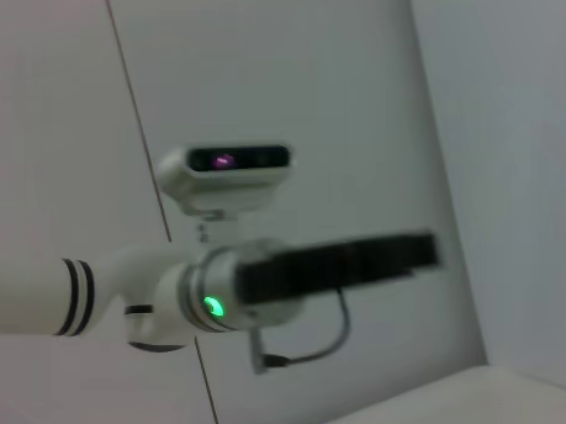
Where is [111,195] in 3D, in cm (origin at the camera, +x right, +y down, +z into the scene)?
(-20.2, -2.0, 89.9)

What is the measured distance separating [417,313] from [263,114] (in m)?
0.336

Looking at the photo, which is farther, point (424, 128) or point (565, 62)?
point (424, 128)

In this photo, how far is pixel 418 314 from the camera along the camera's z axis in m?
0.996

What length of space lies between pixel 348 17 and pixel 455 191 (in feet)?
0.857

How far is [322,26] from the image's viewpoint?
0.953 metres

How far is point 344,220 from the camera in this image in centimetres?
98.0

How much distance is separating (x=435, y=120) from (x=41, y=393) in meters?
0.576

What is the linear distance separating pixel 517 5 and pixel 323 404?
544 mm

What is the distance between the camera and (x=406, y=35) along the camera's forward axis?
3.145 feet

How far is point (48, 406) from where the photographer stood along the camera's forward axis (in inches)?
34.25

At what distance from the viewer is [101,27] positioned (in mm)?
886

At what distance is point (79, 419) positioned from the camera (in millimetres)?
878

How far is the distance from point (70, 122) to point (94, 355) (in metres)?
0.271

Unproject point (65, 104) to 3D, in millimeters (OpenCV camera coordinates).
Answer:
(-248, -124, 881)

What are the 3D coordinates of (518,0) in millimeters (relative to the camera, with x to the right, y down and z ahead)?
(238, -214, 750)

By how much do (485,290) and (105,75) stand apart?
53.0cm

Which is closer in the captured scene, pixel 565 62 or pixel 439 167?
pixel 565 62

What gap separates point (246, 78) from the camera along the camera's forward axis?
36.80 inches

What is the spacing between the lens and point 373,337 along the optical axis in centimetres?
99.0
